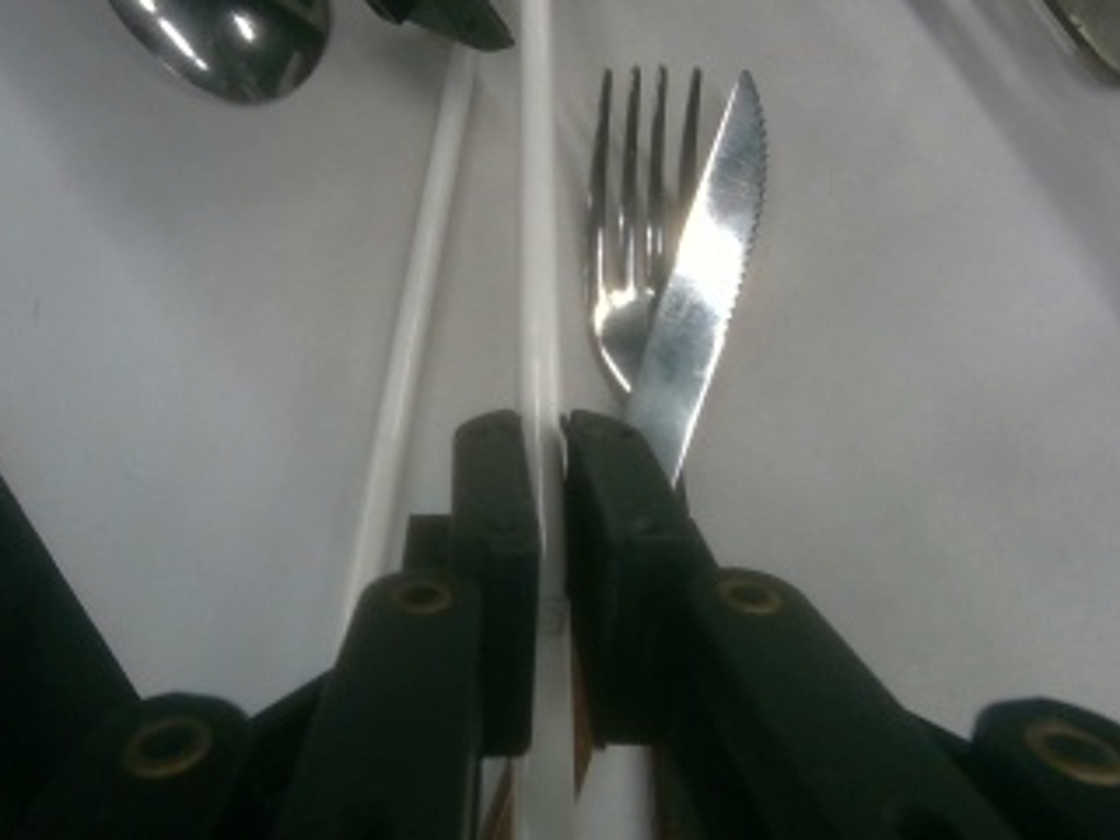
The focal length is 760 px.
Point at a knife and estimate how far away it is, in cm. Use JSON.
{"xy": [701, 295], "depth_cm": 15.4}
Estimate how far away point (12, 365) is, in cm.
15.6
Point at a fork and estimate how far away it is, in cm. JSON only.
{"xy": [631, 229], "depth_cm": 16.1}
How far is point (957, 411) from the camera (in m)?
0.16
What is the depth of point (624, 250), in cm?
16.1
